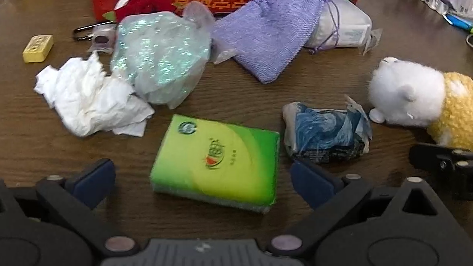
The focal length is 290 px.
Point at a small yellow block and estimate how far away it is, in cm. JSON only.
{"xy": [38, 49], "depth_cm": 23.3}
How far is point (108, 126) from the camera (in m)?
0.177
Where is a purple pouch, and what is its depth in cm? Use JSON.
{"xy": [276, 26], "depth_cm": 25.3}
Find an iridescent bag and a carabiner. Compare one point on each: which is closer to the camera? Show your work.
Iridescent bag: at (162, 56), depth ≈ 17.3 cm
Carabiner: at (87, 31), depth ≈ 27.9 cm
Depths: 17.3 < 27.9
Closer to the camera: iridescent bag
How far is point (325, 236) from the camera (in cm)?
6.2
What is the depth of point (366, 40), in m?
0.283
